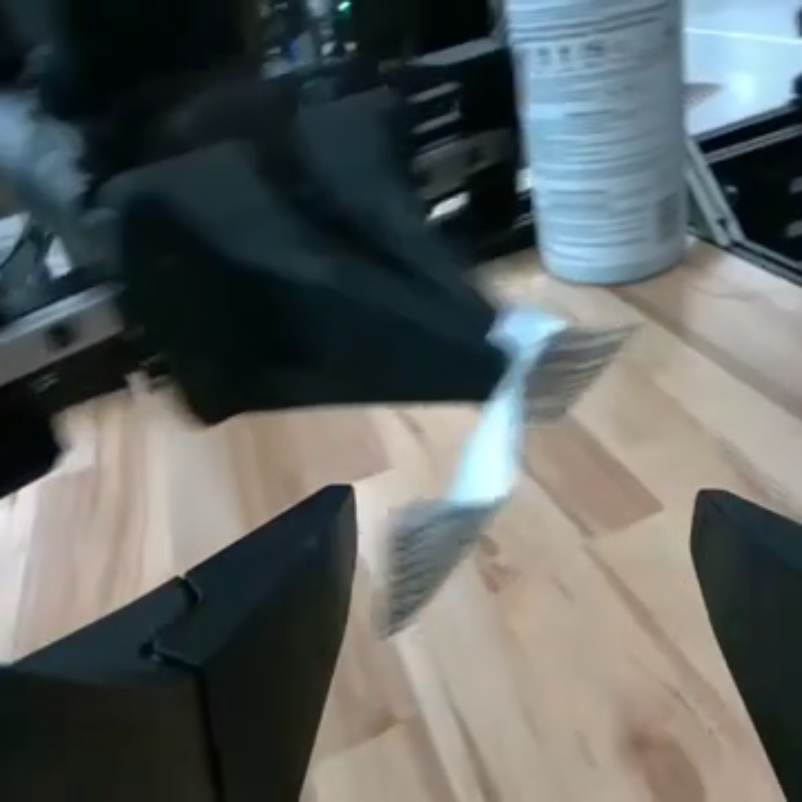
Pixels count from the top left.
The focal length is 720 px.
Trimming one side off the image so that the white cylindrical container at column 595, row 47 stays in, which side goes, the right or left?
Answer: left
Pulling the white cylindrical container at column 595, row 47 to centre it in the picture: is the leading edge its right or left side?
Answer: left
